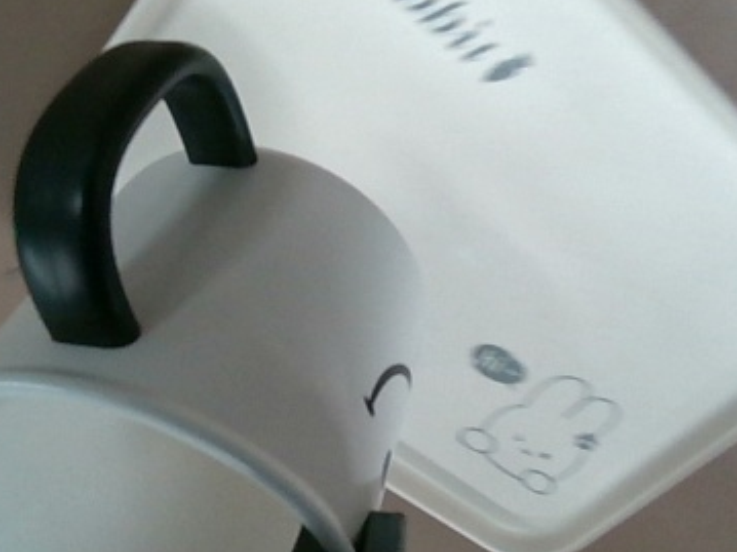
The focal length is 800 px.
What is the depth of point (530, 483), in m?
0.382
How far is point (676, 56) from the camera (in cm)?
28.0
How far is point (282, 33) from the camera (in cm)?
27.3
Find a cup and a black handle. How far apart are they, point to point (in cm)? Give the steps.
Cup: at (187, 401), depth ≈ 12.1 cm
Black handle: at (79, 142), depth ≈ 11.7 cm
Offset across the image ≈ 4.2 cm
Depth offset = 12.1 - 11.7 = 0.4 cm
Straight-line distance = sqrt(offset across the image^2 + depth offset^2) = sqrt(4.2^2 + 0.4^2) = 4.2 cm
